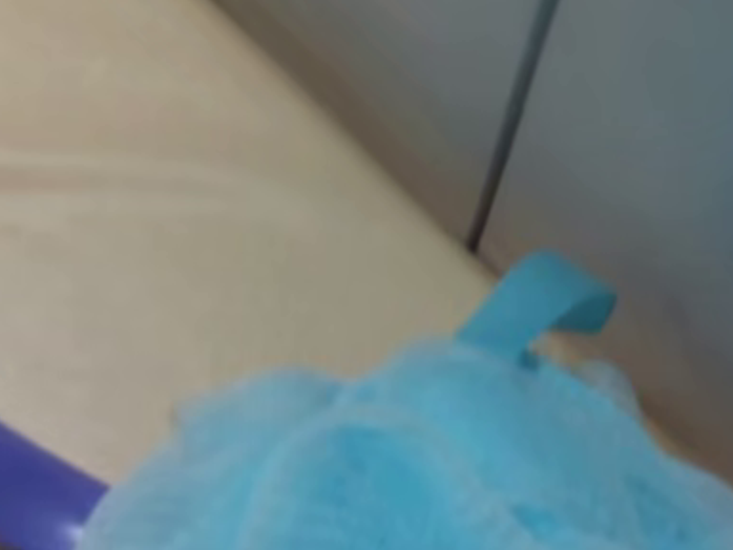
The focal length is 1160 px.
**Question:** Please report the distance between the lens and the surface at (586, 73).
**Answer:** 27 cm

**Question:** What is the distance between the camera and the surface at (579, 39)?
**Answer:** 27 cm

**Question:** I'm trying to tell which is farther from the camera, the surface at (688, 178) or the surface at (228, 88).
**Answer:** the surface at (228, 88)

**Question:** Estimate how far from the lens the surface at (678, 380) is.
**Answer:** 30 cm

